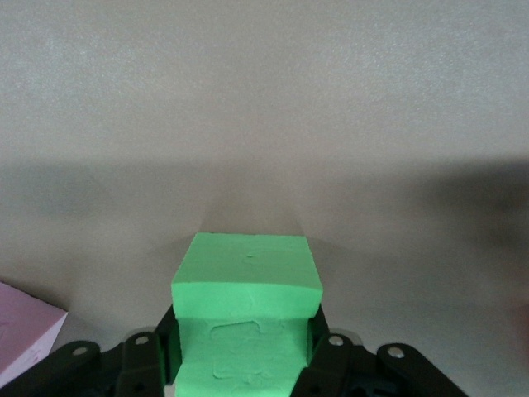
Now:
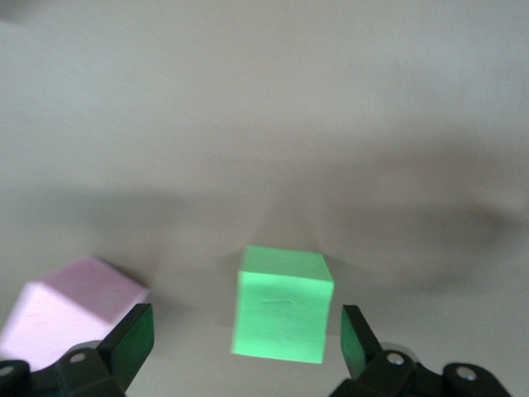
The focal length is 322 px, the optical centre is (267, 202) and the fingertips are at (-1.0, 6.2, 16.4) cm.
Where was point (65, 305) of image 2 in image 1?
out of view
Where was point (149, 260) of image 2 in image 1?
[60, 270]
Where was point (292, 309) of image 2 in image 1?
[260, 334]
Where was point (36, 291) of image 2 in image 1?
out of view
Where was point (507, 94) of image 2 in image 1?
out of view
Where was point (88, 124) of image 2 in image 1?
out of view
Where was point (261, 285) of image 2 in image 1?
[211, 302]
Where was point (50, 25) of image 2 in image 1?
out of view
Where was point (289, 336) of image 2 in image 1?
[259, 374]
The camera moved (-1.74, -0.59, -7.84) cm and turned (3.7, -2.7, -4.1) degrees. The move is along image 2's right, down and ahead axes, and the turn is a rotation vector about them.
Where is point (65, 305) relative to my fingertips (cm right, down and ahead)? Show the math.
In image 1: out of view, so can't triangulate
Depth ≈ 20.7 cm
Right of the camera = (x - centre x) · depth / focal length = (65 - 267) · 20.7 / 322 = -13.0 cm
Down from the camera = (y - centre y) · depth / focal length = (305 - 202) · 20.7 / 322 = 6.6 cm
Offset = (right, down, depth) - fingertips = (-13.0, 6.6, 20.7) - (-1.0, 6.2, 16.4) = (-12.0, 0.4, 4.3) cm
If I closed now, would that point be between the fingertips? no
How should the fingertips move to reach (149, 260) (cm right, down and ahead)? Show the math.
In image 1: (60, 270)
Lens distortion: small
Corrected for the turn = (60, 270) rotated by (-3.7, 2.7, 4.1) degrees = (73, 275)
Shift in x = 73 - 149 = -76 px
Pixels from centre = 73 - 267 = -194 px
Depth = (focal length · move right - pixels from centre · move ahead) / shift = (322 · (-1.74) - (-194) · (-7.84)) / (-76) = (-560.28 - 1520.96) / (-76) = -2081.24 / (-76) = 27.4 cm
Right of the camera = (x - centre x) · depth / focal length = (149 - 267) · 27.4 / 322 = -10.0 cm
Down from the camera = (y - centre y) · depth / focal length = (260 - 202) · 27.4 / 322 = 4.9 cm
Offset = (right, down, depth) - fingertips = (-10.0, 4.9, 27.4) - (-1.0, 6.2, 16.4) = (-9.0, -1.3, 11.0) cm
If I closed now, would that point be between the fingertips? no
